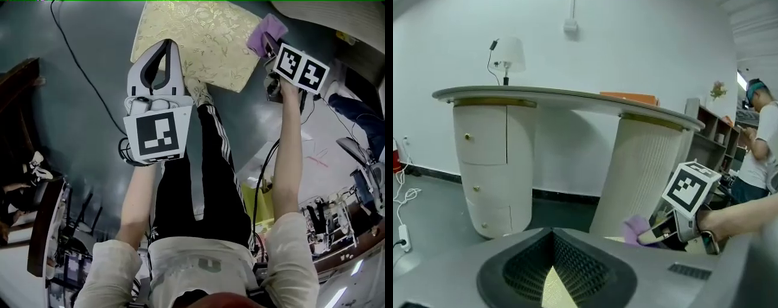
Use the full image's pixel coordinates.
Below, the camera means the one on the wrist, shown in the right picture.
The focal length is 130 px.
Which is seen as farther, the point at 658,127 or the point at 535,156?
the point at 535,156

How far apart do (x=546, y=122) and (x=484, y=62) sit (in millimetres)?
661

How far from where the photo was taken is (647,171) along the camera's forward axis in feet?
1.663

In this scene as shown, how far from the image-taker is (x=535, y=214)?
32.58 inches

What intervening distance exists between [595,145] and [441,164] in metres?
1.441

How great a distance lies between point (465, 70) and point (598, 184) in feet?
4.600

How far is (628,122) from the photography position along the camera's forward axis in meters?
0.528

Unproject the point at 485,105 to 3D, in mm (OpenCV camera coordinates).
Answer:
(-325, -173, 346)

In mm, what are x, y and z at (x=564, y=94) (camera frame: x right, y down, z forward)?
(-53, -170, 357)

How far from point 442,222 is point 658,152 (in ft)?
4.085

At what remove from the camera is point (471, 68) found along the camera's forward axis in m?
0.655

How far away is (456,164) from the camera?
813 mm

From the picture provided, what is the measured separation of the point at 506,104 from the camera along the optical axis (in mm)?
393

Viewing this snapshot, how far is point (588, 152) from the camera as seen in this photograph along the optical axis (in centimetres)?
97.7

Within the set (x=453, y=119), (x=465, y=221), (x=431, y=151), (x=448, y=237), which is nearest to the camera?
(x=453, y=119)

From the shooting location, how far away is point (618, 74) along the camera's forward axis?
87.8 cm

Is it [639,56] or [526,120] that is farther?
[639,56]
